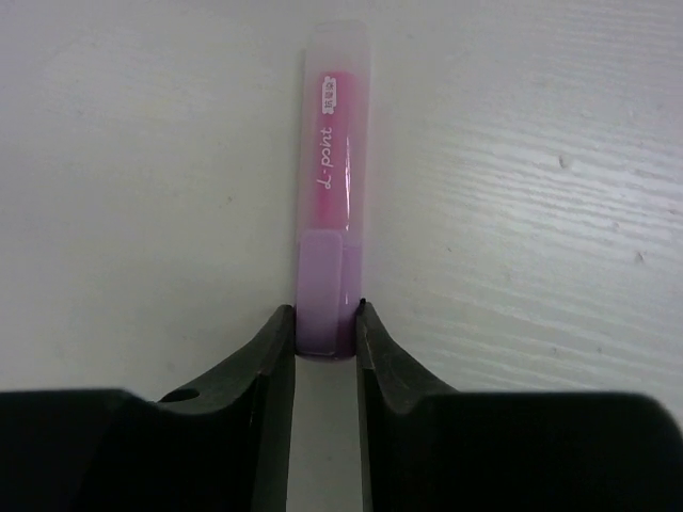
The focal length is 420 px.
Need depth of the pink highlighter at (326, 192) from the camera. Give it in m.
Around 0.148 metres
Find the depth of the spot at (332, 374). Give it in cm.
Around 15.1 centimetres
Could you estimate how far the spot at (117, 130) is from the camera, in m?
Around 0.167 metres
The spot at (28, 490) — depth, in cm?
Around 2.9 centimetres
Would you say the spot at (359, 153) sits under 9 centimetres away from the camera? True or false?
False
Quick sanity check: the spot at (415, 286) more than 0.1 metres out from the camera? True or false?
True
